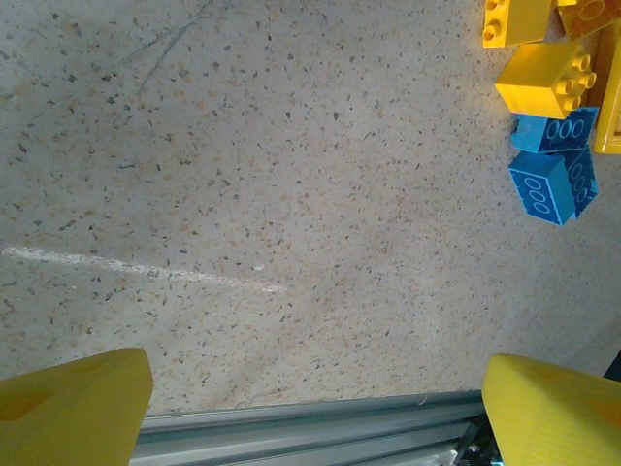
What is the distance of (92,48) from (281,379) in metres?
0.214

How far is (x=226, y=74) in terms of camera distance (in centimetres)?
16.5

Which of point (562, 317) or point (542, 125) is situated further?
point (562, 317)

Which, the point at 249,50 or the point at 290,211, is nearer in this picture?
the point at 249,50

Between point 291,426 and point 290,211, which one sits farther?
point 291,426

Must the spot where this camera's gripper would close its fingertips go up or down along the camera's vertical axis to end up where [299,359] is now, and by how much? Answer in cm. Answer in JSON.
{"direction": "down", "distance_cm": 5.3}

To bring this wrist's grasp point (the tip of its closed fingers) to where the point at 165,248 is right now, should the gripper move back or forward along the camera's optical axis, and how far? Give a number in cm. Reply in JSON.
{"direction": "forward", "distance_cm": 8.9}

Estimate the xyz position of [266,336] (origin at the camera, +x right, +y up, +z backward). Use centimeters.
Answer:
(-2.7, -6.5, -23.5)

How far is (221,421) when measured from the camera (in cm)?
24.6

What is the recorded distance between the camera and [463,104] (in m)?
0.242

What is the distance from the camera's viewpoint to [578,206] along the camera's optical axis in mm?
324

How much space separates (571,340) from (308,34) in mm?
542

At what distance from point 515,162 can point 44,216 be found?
0.302 m

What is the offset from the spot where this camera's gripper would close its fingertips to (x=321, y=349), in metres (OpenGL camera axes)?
(0.007, -0.047, -0.172)

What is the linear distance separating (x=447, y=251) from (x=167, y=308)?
208 millimetres

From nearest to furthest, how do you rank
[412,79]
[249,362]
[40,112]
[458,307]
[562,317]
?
[40,112], [412,79], [249,362], [458,307], [562,317]

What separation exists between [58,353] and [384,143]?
0.660 feet

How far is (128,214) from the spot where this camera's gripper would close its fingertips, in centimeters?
11.9

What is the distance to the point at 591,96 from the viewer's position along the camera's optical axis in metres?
0.300

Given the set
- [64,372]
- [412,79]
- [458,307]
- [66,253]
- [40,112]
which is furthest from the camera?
[458,307]

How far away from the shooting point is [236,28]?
160 mm

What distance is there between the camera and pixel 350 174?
0.719 ft

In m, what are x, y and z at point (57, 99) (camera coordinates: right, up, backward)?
(-0.094, 0.050, -0.139)

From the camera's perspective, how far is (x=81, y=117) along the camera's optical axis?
0.477 feet

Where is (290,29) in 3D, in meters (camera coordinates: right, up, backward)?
(-0.009, 0.093, -0.171)

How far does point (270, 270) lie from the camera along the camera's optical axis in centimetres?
21.7

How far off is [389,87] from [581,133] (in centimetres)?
17.6
